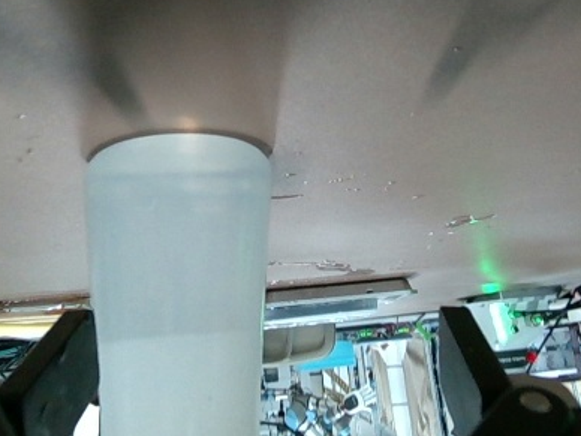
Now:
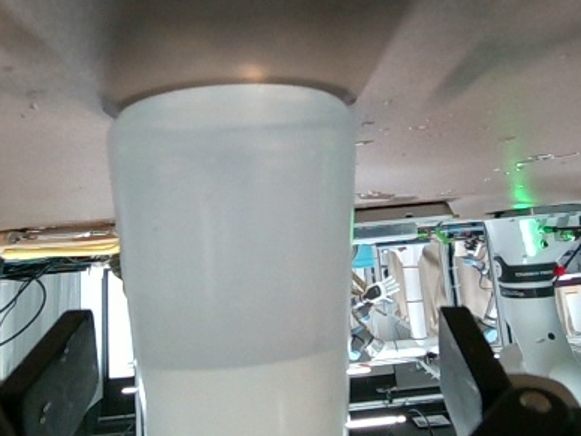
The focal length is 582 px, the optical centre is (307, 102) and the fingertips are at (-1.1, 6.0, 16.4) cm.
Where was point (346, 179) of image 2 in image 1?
[265, 220]
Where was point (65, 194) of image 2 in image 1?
[43, 251]
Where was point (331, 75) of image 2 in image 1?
[251, 126]
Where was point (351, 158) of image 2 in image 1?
[269, 202]
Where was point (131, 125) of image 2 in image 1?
[100, 167]
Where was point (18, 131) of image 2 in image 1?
[13, 175]
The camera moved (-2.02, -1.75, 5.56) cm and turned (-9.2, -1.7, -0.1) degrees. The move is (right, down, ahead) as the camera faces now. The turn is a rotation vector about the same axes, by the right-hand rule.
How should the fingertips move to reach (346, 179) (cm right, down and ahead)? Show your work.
Same point in image 1: (265, 220)
Lens distortion: small
With the camera's turn undone = (265, 220) rotated by (9.2, 1.7, 0.1) degrees = (283, 125)
Parallax in x = 283 - 346 = -63 px
Pixels from centre = 283 - 307 = -24 px
Depth = (focal length × move right - pixels from centre × move ahead) / parallax = (582 × (-2.02) - (-24) × 5.56) / (-63) = (-1175.64 - (-133.44)) / (-63) = -1042.2 / (-63) = 16.5 cm
Right of the camera = (x - centre x) × depth / focal length = (346 - 307) × 16.5 / 582 = 1.1 cm
Down from the camera = (y - centre y) × depth / focal length = (179 - 102) × 16.5 / 582 = 2.2 cm
Offset = (right, down, depth) - fingertips = (1.1, 2.2, 16.5) - (-1.1, 6.0, 16.4) = (2.2, -3.8, 0.1) cm
Is that point where the fingertips would close? no
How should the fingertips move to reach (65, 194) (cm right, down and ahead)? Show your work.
Same point in image 1: (43, 251)
Lens distortion: small
With the camera's turn undone = (43, 251) rotated by (9.2, 1.7, 0.1) degrees = (70, 153)
Parallax in y = 153 - 194 = -41 px
Pixels from centre = 153 - 102 = 51 px
Depth = (focal length × move down - pixels from centre × move ahead) / parallax = (582 × (-1.75) - 51 × 5.56) / (-41) = (-1018.5 - 283.56) / (-41) = -1302.06 / (-41) = 31.8 cm
Right of the camera = (x - centre x) × depth / focal length = (65 - 307) × 31.8 / 582 = -13.2 cm
Down from the camera = (y - centre y) × depth / focal length = (194 - 102) × 31.8 / 582 = 5.0 cm
Offset = (right, down, depth) - fingertips = (-13.2, 5.0, 31.8) - (-1.1, 6.0, 16.4) = (-12.1, -1.0, 15.4) cm
Is that point where the fingertips would close? no
